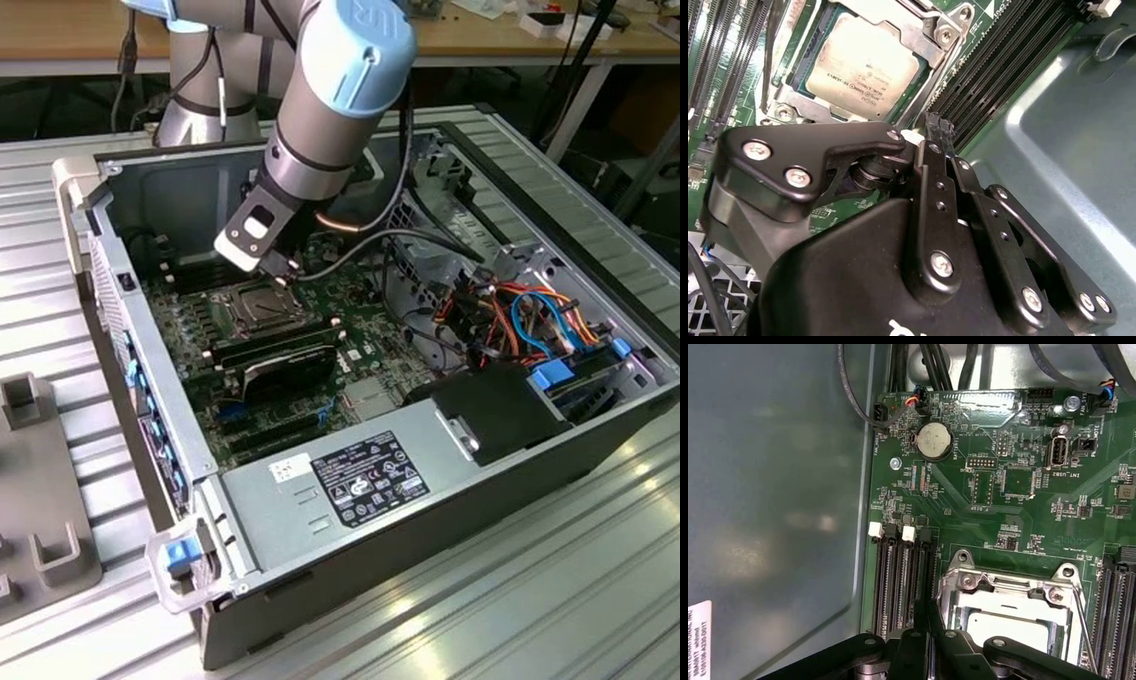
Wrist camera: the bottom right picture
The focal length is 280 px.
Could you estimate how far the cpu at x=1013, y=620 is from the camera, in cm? Approximately 14.8 cm.
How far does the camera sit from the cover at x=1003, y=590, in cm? Approximately 15.0 cm.
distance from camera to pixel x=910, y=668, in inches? Approximately 3.3 in.
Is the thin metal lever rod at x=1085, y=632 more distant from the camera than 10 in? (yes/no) No.
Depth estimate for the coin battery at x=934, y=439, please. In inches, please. Approximately 6.2 in.
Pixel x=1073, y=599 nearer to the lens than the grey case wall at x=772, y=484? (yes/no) No.
